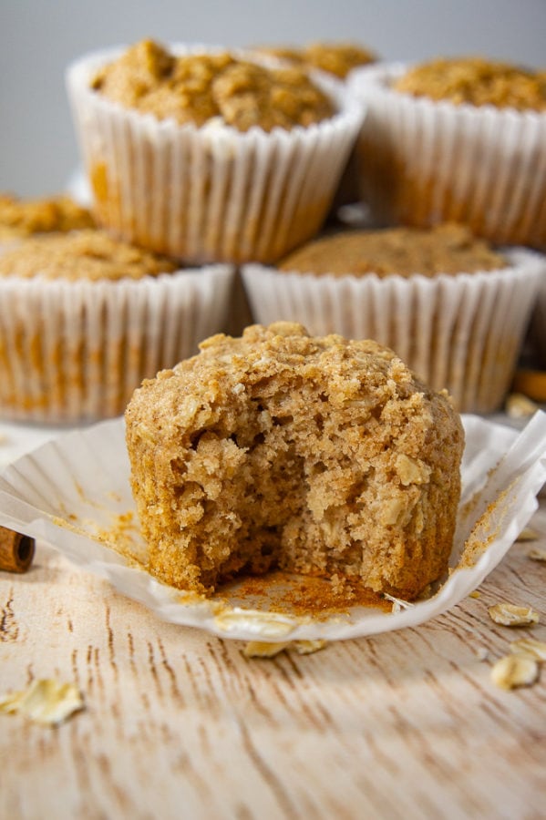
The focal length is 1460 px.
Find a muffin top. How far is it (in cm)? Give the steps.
Pixel: (211, 89)
Opposite edges: (97, 75), (334, 107)
Size in pixels = √((334 - 97)² + (107 - 75)²) = 239 px
True size ≈ 6.2 cm
Distance from the camera = focal length · true size / size in pixels = 1460 · 6.2 / 239 = 37.9 cm
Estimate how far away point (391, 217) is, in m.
0.439
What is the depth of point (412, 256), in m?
0.390
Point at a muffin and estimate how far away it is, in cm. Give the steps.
Pixel: (294, 465)
Opposite edges: (128, 448), (458, 481)
Size in pixels = √((458 - 128)² + (481 - 448)²) = 332 px
True size ≈ 6.4 cm
Distance from the camera = focal length · true size / size in pixels = 1460 · 6.4 / 332 = 28.1 cm
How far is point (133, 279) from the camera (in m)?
0.377
